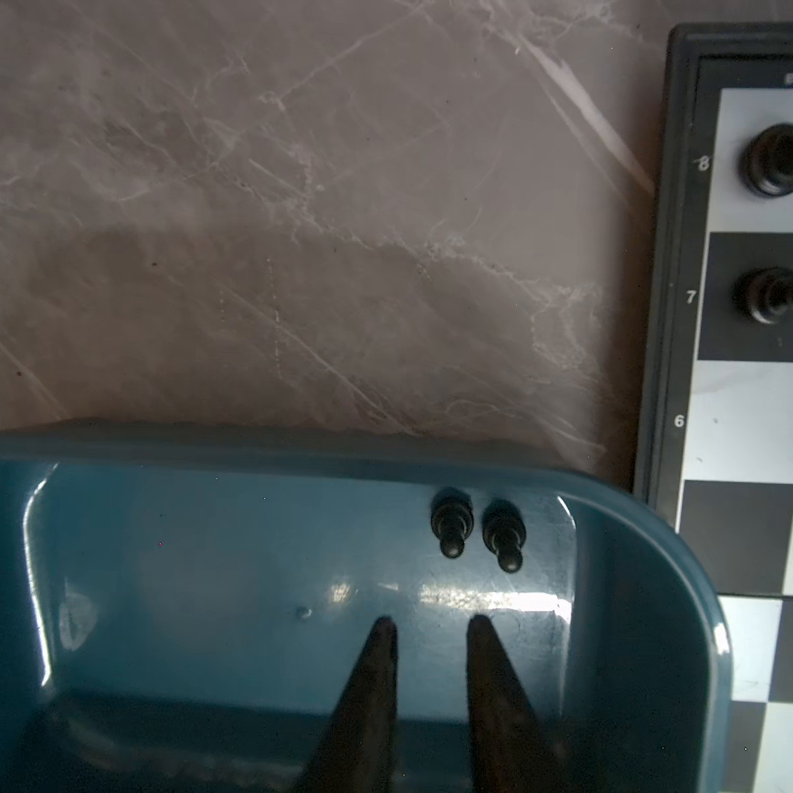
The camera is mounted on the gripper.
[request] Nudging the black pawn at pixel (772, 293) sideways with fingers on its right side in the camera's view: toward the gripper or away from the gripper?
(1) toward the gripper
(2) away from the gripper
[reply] (1) toward the gripper
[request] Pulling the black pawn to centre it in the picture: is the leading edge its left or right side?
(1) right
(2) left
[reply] (2) left
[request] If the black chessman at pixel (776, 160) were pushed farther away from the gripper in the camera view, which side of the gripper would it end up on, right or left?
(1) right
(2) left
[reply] (1) right
